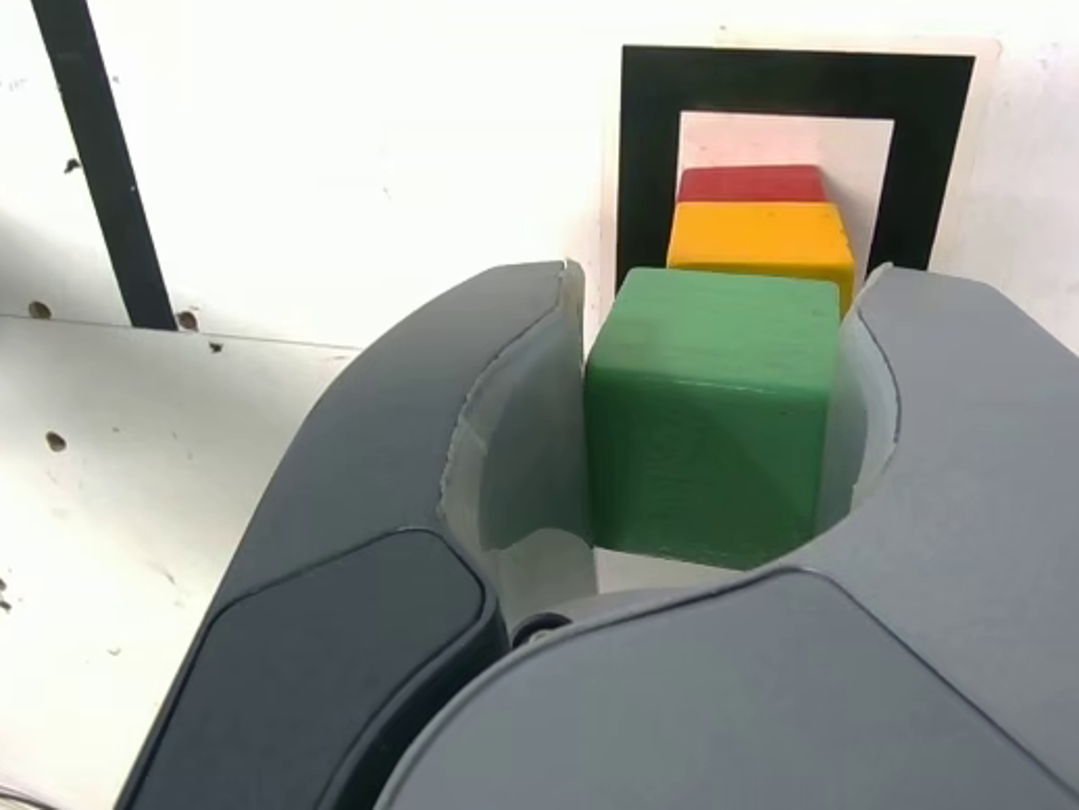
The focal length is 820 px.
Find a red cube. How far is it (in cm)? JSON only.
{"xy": [750, 184], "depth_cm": 23.5}
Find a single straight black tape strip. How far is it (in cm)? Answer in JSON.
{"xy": [88, 105], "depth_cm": 27.3}
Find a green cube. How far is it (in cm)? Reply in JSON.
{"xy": [711, 411], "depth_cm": 12.1}
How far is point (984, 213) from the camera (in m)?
0.241
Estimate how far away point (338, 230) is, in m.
0.279
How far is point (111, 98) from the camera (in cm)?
27.0
